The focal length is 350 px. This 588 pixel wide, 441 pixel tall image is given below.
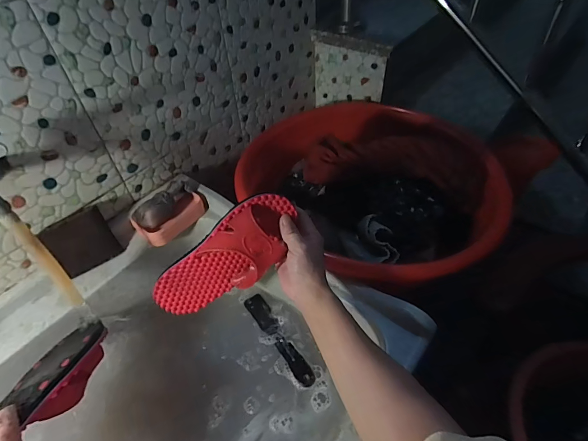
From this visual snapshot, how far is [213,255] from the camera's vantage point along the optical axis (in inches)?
20.43

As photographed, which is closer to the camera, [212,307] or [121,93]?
[121,93]

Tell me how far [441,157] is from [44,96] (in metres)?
0.656

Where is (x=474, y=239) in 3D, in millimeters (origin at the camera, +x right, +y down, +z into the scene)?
(324, 35, 636)

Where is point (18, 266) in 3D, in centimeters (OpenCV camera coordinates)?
(-44.2, 7.4, 56.8)

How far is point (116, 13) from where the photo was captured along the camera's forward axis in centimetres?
52.3

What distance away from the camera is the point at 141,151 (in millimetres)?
658

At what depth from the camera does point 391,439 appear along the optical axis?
0.380 meters

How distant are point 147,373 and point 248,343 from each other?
17.9 centimetres

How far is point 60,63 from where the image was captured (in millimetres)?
495

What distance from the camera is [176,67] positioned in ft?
2.085

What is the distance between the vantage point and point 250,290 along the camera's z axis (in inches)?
28.36

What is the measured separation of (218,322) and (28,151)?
0.412 meters

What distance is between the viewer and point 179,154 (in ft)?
2.394

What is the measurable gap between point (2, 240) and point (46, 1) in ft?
1.128

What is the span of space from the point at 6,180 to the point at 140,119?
22.1cm

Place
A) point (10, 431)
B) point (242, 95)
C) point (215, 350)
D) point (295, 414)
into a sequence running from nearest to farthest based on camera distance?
point (10, 431) → point (295, 414) → point (215, 350) → point (242, 95)

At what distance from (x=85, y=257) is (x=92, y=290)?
6.2 centimetres

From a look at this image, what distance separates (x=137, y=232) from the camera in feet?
2.185

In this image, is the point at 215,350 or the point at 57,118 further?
the point at 215,350

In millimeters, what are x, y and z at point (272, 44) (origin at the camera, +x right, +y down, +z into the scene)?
(-49, -399, 801)

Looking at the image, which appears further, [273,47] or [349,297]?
[273,47]

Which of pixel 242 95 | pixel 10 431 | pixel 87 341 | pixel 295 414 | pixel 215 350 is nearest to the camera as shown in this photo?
pixel 10 431
